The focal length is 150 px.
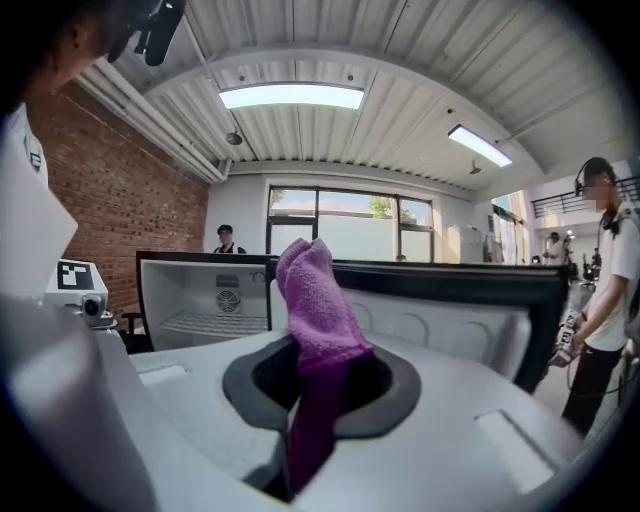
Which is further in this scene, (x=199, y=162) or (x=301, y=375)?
(x=199, y=162)

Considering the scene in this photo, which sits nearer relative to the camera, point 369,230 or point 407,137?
point 407,137

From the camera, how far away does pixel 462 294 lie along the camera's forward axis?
8.9 centimetres

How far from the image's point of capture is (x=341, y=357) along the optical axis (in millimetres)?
73

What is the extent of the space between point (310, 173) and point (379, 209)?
4.881ft

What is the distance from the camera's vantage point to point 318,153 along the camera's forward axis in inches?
82.76

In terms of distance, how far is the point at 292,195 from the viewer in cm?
266.0

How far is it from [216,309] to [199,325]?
0.402 ft

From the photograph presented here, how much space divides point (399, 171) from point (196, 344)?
3.277m

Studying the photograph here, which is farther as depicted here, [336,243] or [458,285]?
[336,243]

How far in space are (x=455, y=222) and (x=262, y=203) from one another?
148.48 inches

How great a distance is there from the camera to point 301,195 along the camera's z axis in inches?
105.43

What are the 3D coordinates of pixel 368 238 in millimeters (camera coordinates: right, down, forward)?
(821, -298, 2826)

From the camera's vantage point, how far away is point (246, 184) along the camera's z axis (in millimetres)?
2319

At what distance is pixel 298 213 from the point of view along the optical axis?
8.796 feet

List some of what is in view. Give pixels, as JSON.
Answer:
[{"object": "wire shelf", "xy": [204, 321]}]

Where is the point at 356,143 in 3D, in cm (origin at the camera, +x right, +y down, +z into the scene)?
(43.3, -154.9, 182.7)

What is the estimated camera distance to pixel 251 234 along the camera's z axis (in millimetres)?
2364
